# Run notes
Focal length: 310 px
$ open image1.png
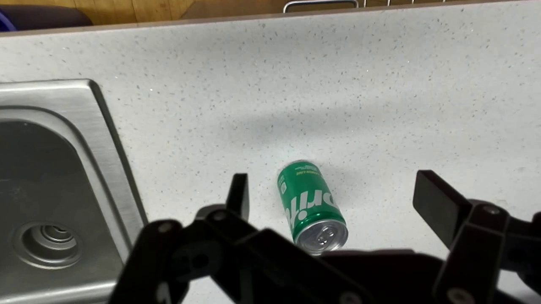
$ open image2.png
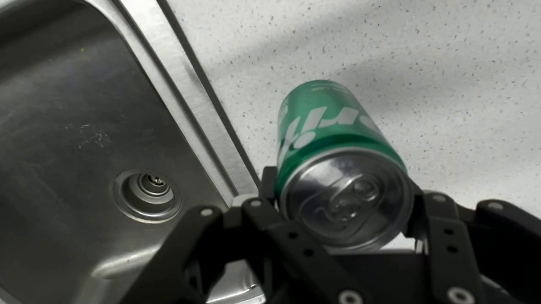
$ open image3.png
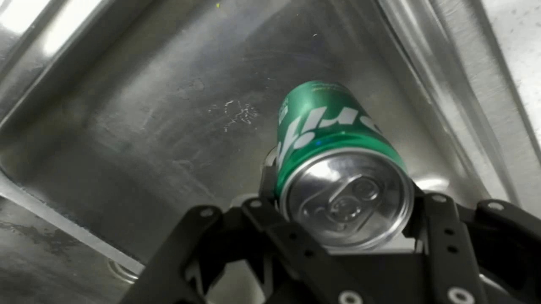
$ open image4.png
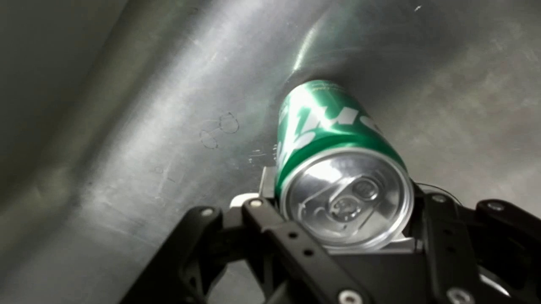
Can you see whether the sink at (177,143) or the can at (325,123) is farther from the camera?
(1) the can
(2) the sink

2

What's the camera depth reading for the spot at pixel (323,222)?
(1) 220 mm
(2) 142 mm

2

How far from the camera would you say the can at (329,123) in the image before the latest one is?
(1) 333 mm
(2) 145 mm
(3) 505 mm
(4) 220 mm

2

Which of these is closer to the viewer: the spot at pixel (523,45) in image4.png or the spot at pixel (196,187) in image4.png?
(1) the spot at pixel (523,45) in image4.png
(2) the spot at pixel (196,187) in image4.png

1

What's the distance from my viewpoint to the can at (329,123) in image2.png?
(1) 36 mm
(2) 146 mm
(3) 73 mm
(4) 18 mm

2

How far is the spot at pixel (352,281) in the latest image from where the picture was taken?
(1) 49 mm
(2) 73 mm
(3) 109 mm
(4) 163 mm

2

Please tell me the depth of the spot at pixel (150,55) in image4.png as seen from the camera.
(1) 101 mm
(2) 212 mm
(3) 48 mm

2

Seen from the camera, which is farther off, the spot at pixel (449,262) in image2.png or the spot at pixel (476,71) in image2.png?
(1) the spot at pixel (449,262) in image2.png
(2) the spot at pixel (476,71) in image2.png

2

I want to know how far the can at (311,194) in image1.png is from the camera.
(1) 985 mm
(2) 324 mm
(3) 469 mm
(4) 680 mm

2

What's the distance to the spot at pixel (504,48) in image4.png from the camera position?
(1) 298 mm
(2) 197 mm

2

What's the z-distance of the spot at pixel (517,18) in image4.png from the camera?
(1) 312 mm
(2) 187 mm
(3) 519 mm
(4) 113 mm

2

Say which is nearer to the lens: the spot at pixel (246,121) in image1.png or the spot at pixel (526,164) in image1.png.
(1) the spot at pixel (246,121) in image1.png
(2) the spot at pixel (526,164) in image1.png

1

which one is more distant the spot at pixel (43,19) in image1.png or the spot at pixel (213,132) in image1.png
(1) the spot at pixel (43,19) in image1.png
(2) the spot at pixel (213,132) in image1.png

1

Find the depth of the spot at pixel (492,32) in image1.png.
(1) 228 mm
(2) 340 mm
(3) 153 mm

2

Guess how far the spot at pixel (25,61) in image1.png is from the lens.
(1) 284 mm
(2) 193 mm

1

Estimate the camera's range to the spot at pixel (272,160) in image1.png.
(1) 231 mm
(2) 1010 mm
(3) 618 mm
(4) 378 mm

4

